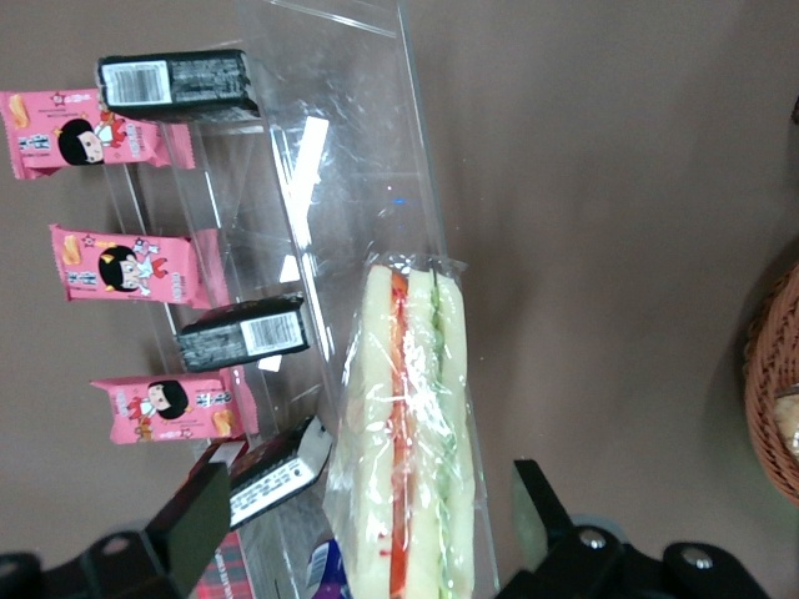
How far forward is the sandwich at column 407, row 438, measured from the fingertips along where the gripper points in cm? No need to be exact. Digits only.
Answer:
4
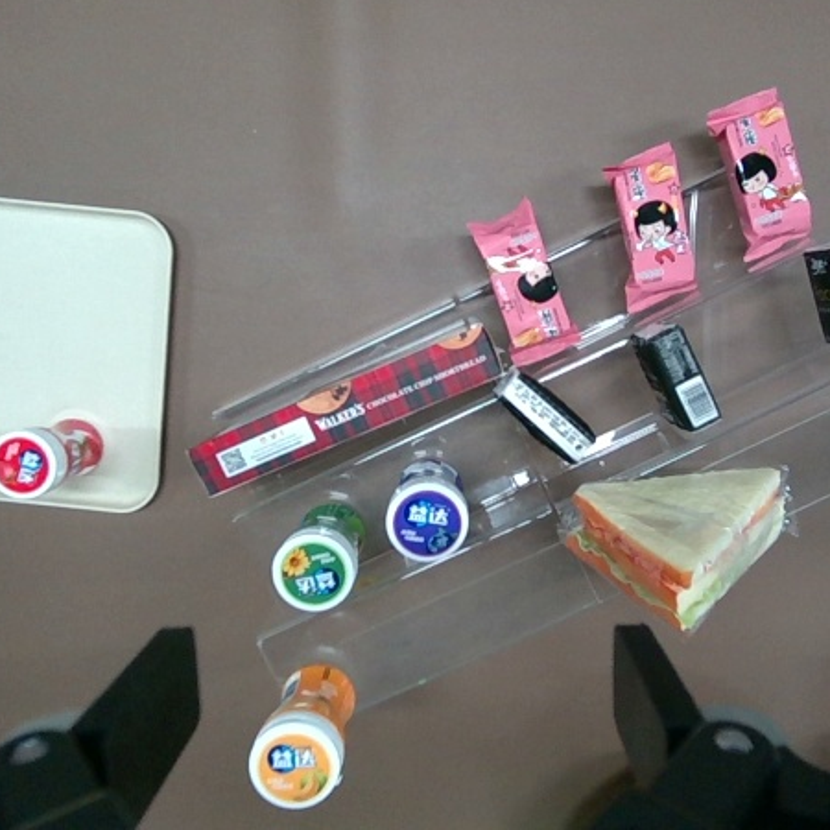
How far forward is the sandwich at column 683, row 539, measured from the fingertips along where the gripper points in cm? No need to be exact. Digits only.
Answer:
25
